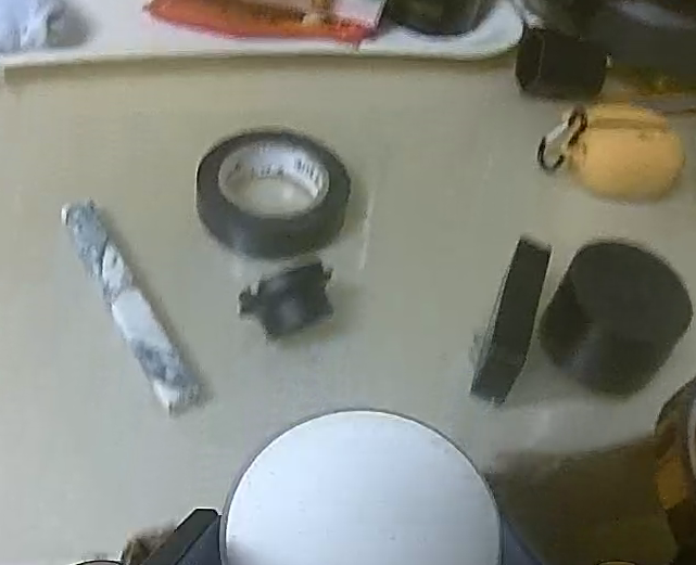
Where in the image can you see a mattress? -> The camera can't see the mattress from here.
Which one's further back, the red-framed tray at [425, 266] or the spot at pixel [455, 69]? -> This photo doesn't show any red-framed tray.
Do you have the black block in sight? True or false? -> True.
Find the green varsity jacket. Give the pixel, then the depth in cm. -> I can't answer that: there isn't a green varsity jacket in the photo.
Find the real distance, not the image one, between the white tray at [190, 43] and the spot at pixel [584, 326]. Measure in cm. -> Somewhere around 27.2 cm.
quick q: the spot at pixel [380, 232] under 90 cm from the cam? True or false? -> True.
